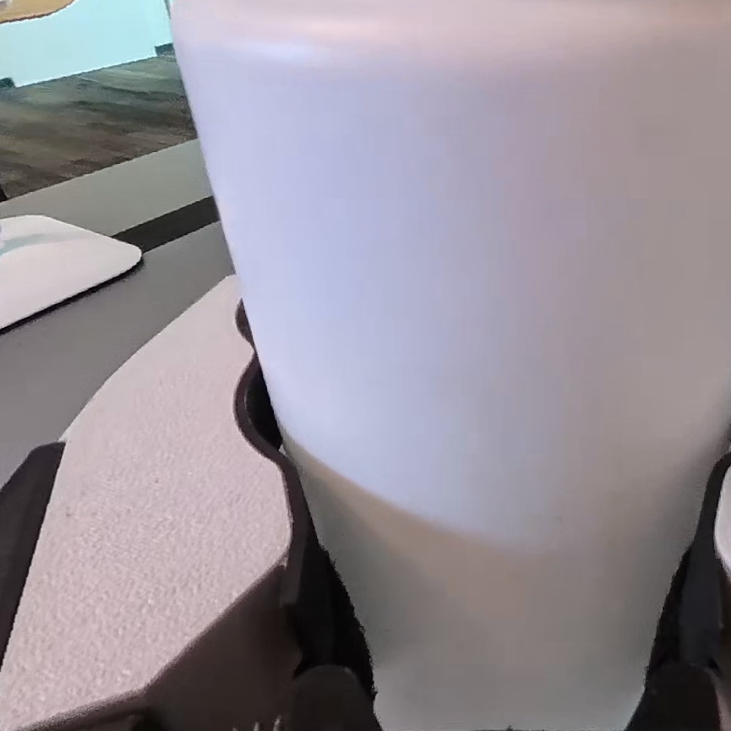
- Which has the lower depth value, the spot at pixel column 26, row 373 or the spot at pixel column 651, row 526?
- Of the spot at pixel column 26, row 373 and the spot at pixel column 651, row 526, the one in front from the camera's view is the spot at pixel column 651, row 526.
- I'm wondering how far the spot at pixel column 140, row 434 is from the spot at pixel column 651, row 526. Report lengths in centimeters. Round it.
- Measured point to point, the spot at pixel column 651, row 526 and the spot at pixel column 140, row 434 are 7 cm apart.
- What's the camera's distance to the spot at pixel column 283, row 413 (centimeters)? Round it.
- The spot at pixel column 283, row 413 sits 9 cm from the camera.
- Taking depth into account, what's the distance between the spot at pixel column 283, row 413 and the spot at pixel column 341, row 640 (centimeters)? Round it.
- The spot at pixel column 283, row 413 and the spot at pixel column 341, row 640 are 3 cm apart.
- is the spot at pixel column 164, row 355 closer than 6.5 cm to the camera
Return a boolean.
- false
